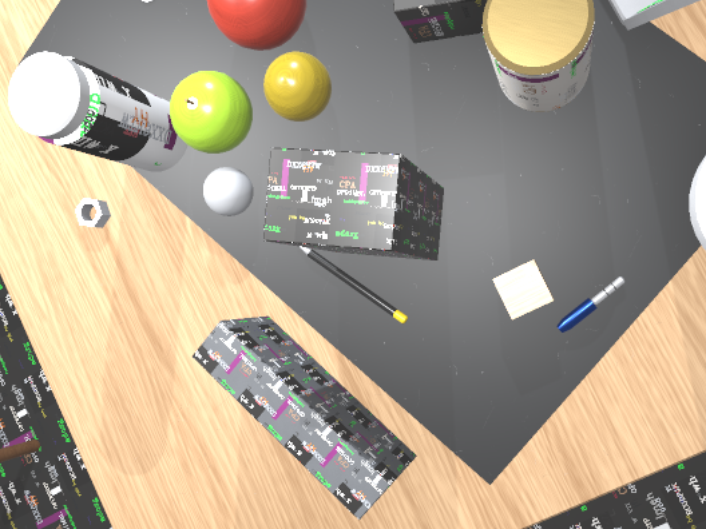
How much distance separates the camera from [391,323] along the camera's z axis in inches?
23.64

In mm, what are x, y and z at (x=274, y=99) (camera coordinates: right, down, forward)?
(-63, -134, 585)

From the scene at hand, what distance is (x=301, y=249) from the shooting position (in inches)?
24.49

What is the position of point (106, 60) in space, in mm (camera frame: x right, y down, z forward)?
(-232, -192, 693)

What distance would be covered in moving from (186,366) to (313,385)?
0.501ft

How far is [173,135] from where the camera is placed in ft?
2.075

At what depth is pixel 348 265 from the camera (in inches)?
24.17

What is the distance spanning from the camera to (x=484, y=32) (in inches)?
18.80

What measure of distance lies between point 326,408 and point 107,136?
0.270 meters

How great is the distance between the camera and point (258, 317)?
2.015ft

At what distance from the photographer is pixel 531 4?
1.528ft

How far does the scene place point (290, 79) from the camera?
0.574 m

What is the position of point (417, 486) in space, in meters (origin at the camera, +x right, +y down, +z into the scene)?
(0.055, 0.191, 0.589)

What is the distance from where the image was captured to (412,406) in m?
0.592
